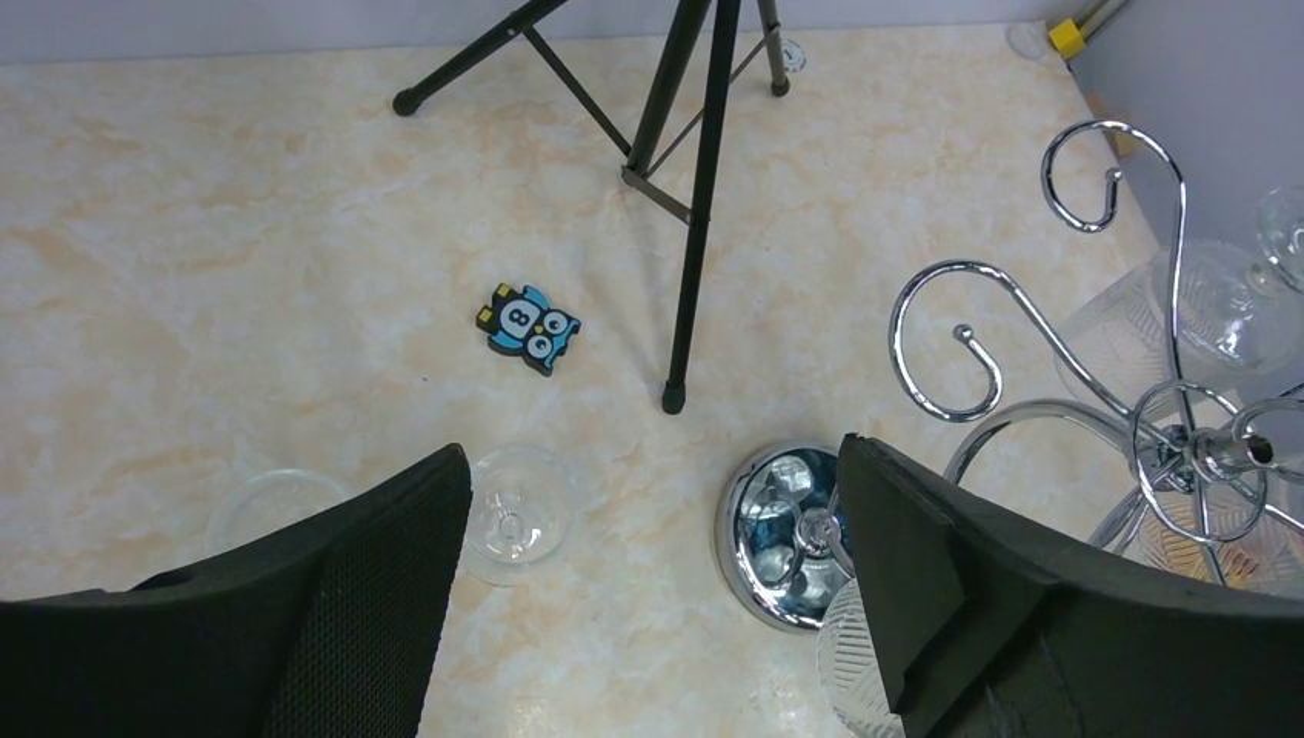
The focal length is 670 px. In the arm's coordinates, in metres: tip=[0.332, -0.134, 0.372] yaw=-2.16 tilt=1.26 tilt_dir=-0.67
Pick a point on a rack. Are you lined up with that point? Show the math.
Rack: at (1183, 457)
Where the gripper would land, going straight down: (547, 579)
Error right in the picture ≈ 0.194 m
Error up in the picture ≈ 0.019 m
Picture right, in the arm's axes = (cos(yaw), sin(yaw)) = (cos(-2.16), sin(-2.16)) = (-0.556, -0.831)
Picture up, in the arm's axes = (-sin(yaw), cos(yaw)) = (0.831, -0.556)
Move = error right × picture right + error up × picture up = 0.194 × (-0.556, -0.831) + 0.019 × (0.831, -0.556) = (-0.092, -0.172) m
New position = tip + move = (0.332, -0.134) + (-0.092, -0.172) = (0.240, -0.306) m
Length of the move = √((-0.092)² + (-0.172)²) = 0.195 m
Lined up (within 0.02 m)? 0.195 ≥ 0.02, so no
